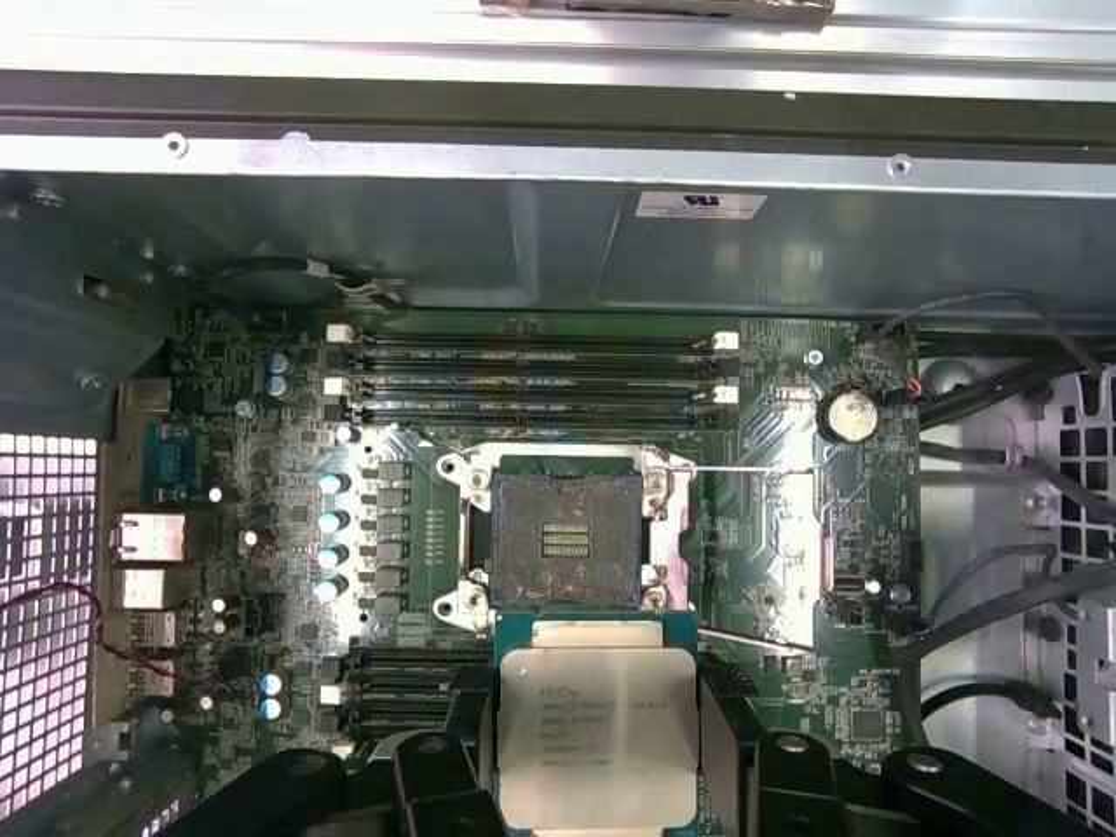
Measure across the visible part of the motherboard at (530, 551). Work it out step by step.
Real size ≈ 30.2 cm
Endpoints: (119, 551), (919, 551)
Size in pixels = 919 - 119 = 800 px
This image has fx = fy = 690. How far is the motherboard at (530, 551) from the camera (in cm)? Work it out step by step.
Distance from the camera = focal length × real size / size in pixels = 690 × 30.2 / 800 = 26.0 cm
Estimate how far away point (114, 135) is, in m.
0.13
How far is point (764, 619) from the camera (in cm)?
27.6
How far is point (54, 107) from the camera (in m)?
0.13
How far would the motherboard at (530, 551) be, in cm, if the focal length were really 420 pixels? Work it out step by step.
Distance from the camera = focal length × real size / size in pixels = 420 × 30.2 / 800 = 15.9 cm
